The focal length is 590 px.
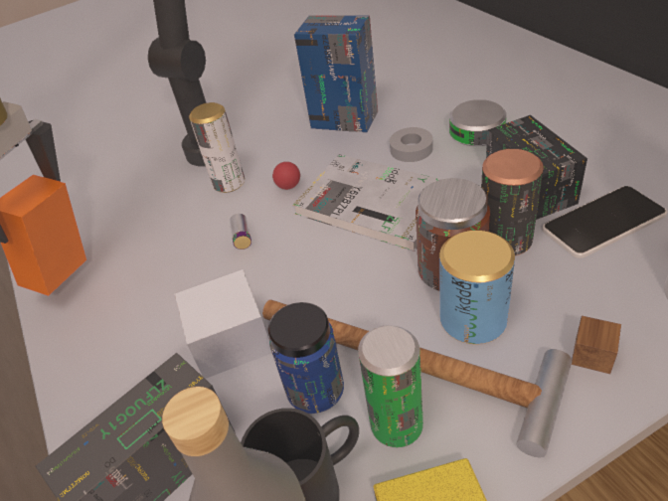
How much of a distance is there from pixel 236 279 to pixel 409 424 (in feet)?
0.850

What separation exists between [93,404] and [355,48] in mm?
610

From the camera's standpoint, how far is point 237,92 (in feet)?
3.771

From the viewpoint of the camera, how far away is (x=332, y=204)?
0.841m

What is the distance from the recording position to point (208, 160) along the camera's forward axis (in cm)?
88.0

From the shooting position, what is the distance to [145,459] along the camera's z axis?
0.530 meters

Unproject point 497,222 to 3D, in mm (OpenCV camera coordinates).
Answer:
(193, -34, 714)

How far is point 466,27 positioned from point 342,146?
448 mm

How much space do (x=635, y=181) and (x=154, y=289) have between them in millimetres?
666

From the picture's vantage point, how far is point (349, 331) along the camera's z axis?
2.190 ft

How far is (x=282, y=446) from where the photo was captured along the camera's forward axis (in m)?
0.566

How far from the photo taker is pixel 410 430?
0.568 m

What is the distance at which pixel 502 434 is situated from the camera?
0.587m

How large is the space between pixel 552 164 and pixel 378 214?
227 millimetres

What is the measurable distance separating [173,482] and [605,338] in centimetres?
45.3

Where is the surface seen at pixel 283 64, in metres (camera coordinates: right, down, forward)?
(-0.103, -0.382, 1.209)

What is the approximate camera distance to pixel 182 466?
57.6 centimetres

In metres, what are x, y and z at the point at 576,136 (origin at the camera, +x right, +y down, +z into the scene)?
(0.362, -0.171, 0.909)
